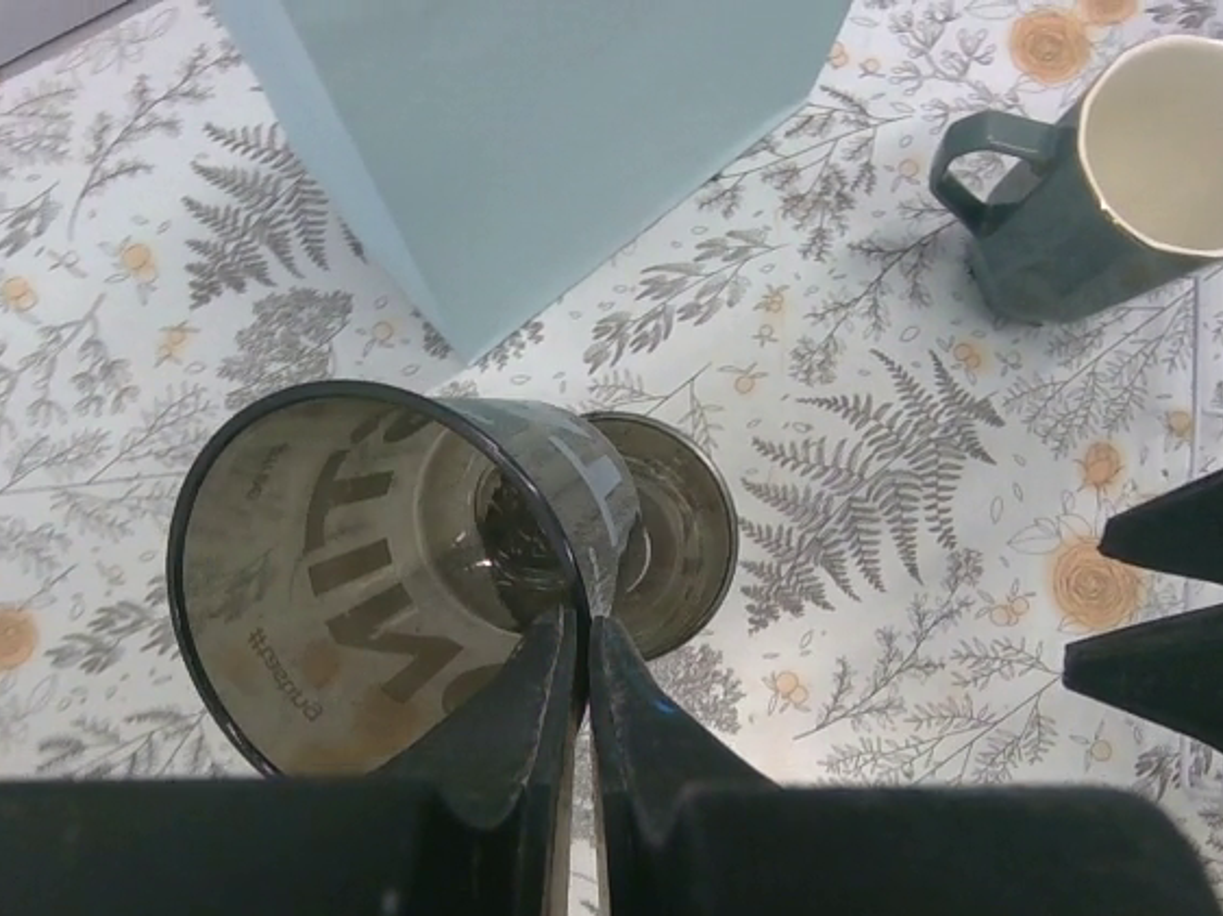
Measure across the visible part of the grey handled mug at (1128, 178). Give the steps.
Actual size ≈ 7.4 cm
Endpoints: (1091, 88), (1170, 279)
Size in the image = √((1170 - 1091)² + (279 - 88)²) = 207 px
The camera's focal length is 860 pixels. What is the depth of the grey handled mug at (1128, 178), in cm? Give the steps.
Depth = focal length · actual size / size in the image = 860 · 7.4 / 207 = 30.7 cm
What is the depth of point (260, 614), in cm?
18.8
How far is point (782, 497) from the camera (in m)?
0.396
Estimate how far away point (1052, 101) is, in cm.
41.5
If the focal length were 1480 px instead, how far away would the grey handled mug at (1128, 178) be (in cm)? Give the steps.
Depth = focal length · actual size / size in the image = 1480 · 7.4 / 207 = 52.9 cm
